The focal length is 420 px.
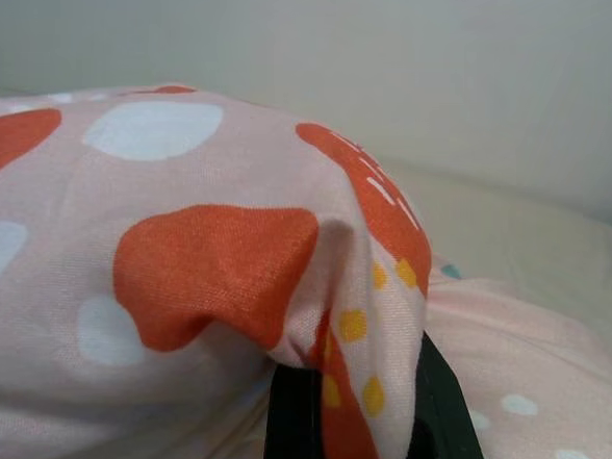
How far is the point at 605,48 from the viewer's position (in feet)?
2.461

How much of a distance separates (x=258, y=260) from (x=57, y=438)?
4.7 centimetres

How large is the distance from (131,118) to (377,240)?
0.054 metres

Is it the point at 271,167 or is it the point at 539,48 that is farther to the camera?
the point at 539,48

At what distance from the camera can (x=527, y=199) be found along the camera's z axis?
0.896 m

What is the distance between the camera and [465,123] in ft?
2.704

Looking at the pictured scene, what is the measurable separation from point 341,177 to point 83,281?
0.146 feet

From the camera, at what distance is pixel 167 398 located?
72 mm

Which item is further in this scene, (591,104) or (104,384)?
(591,104)

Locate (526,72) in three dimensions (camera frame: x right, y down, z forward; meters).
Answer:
(0.406, -0.290, 0.773)

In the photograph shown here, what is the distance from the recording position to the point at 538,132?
2.670 feet

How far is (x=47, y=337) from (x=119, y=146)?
0.035m

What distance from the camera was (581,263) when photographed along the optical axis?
0.778m

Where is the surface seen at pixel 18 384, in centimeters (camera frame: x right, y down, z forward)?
(-4.4, 2.4, 6.6)

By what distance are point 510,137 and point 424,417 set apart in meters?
0.878

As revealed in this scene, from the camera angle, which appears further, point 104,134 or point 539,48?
point 539,48

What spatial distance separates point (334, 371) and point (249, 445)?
1.78 inches

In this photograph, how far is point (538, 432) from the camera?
0.092 meters

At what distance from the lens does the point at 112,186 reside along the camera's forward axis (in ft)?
0.239

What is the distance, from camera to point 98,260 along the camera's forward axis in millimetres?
66

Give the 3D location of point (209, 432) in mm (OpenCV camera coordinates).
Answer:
(-20, 41, 87)
